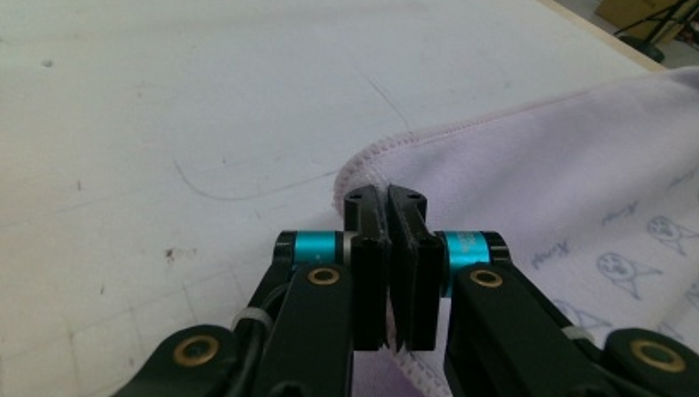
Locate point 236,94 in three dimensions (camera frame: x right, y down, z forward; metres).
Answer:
(-0.071, -0.065, 0.233)

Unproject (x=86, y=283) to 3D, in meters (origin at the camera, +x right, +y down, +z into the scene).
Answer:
(-0.102, 0.033, 0.142)

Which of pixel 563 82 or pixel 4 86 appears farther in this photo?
pixel 563 82

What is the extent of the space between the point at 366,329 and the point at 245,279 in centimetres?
8.8

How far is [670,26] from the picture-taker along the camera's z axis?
2.168 m

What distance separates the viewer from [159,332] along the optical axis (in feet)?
0.448

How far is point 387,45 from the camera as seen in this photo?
314 millimetres

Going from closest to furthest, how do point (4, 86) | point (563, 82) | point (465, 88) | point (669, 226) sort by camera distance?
point (4, 86) < point (669, 226) < point (465, 88) < point (563, 82)

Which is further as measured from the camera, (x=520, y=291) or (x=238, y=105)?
(x=238, y=105)

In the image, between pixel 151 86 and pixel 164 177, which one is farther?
pixel 151 86

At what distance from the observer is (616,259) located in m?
0.205

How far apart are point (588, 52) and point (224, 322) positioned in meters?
0.448

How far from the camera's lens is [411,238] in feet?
0.268

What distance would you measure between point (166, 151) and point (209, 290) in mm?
84

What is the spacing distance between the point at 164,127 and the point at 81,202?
0.060 metres

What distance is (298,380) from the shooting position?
1.91 inches

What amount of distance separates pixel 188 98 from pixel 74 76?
0.066m

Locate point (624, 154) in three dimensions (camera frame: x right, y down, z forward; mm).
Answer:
(169, -27, 229)

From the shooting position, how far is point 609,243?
8.27 inches

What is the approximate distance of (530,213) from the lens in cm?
19.7

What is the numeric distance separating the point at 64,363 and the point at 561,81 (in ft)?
1.307

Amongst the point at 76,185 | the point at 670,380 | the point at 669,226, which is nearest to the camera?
the point at 670,380

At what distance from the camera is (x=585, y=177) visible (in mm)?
215
